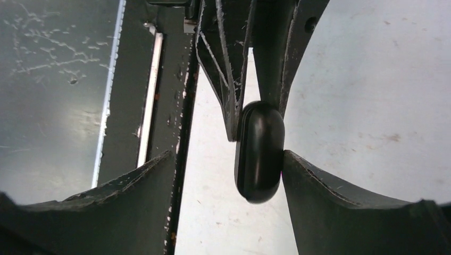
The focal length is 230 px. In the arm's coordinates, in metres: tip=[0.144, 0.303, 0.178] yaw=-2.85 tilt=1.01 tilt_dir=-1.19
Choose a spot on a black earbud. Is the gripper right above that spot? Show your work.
Black earbud: at (259, 156)
Where the gripper would land: (244, 155)
Gap right in the picture ≈ 0.021 m
Gap up in the picture ≈ -0.001 m
Picture right, in the arm's axes = (cos(yaw), sin(yaw)) = (cos(-2.85), sin(-2.85)) = (-0.958, -0.287)
Picture up, in the arm's axes = (-sin(yaw), cos(yaw)) = (0.287, -0.958)
Move = gap right * picture right + gap up * picture up = 0.021 * (-0.958, -0.287) + (-0.001) * (0.287, -0.958) = (-0.020, -0.005) m
New position = tip + move = (0.144, 0.303) + (-0.020, -0.005) = (0.124, 0.298) m
Distance to move = sqrt((-0.020)^2 + (-0.005)^2) = 0.021 m
Lined up (within 0.02 m)? 0.021 >= 0.02, so no
